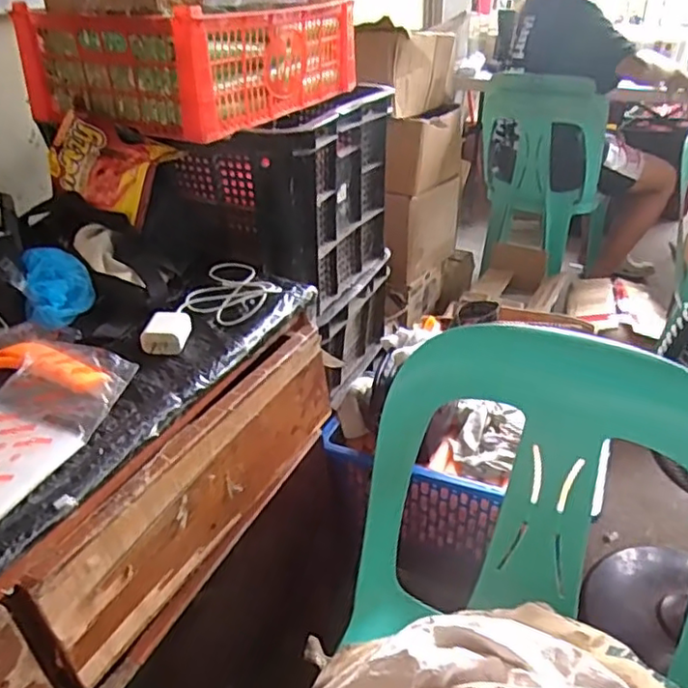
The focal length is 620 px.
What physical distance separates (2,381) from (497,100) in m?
1.842

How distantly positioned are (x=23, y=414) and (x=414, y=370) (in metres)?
0.404

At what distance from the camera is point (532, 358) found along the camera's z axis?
26.80 inches

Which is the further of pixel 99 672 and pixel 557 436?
pixel 557 436

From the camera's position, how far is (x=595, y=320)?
174.3cm

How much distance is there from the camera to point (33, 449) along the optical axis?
0.527m

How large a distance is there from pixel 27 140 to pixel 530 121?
4.839 ft

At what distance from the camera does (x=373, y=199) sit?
40.94 inches

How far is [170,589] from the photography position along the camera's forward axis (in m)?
0.597

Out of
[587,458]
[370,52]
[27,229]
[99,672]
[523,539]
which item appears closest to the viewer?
[99,672]

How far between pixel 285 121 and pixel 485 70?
1.747m

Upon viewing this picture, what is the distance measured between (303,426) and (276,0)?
598mm

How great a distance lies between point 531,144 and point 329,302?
1297 millimetres

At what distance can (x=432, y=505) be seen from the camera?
91.9cm

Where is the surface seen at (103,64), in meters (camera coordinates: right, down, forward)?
(-0.315, -0.367, 0.795)

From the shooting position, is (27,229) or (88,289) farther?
(27,229)

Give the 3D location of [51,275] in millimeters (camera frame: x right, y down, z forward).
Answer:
(-329, -77, 685)

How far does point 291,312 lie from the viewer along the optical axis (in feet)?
2.463

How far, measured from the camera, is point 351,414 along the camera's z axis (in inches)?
39.47

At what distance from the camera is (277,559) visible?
828mm

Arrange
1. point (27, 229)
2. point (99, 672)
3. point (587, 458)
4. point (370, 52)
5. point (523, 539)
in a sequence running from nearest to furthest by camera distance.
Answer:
point (99, 672) → point (587, 458) → point (523, 539) → point (27, 229) → point (370, 52)

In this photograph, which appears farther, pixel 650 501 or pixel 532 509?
pixel 650 501

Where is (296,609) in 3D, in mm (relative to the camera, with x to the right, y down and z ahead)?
(-67, 370, 864)
